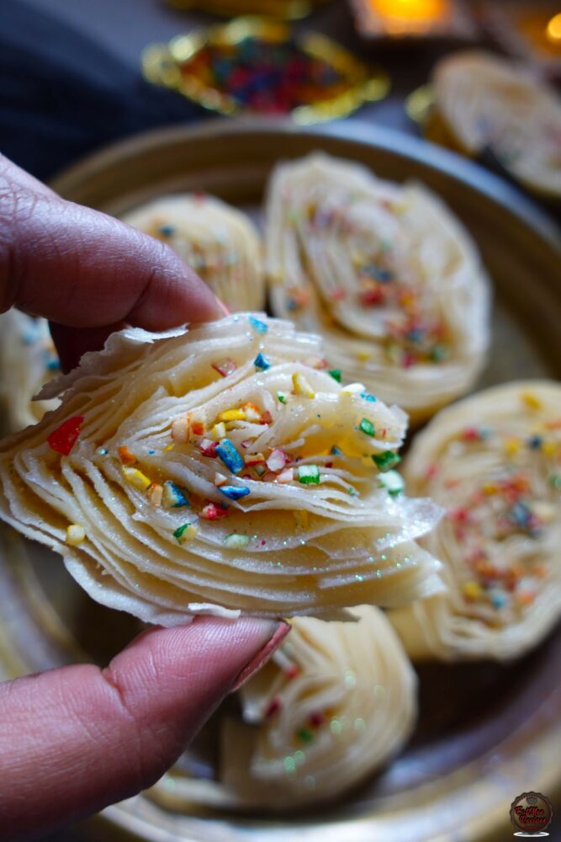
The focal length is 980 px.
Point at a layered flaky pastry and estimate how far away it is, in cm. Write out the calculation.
Position in the image: (379, 280)
Edge pixels: (283, 164), (468, 386)
Apparent size = √((468 − 283)² + (386 − 164)²) = 289 px
Real size ≈ 7.0 cm
Distance = focal length × real size ÷ apparent size = 980 × 7.0 ÷ 289 = 23.7 cm
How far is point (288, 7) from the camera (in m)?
0.316
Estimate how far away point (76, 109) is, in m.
0.254
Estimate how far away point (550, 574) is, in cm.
21.6
